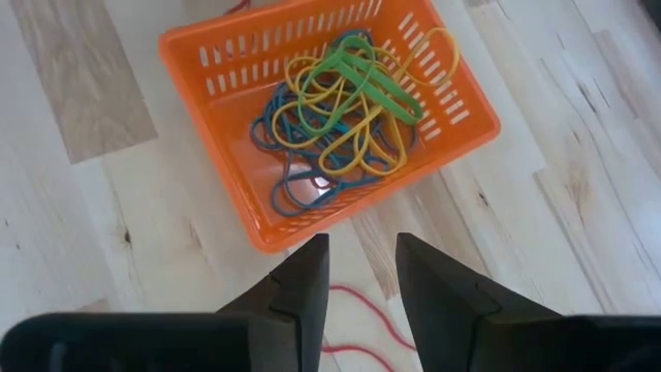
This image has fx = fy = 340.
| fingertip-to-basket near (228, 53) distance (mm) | 138 |
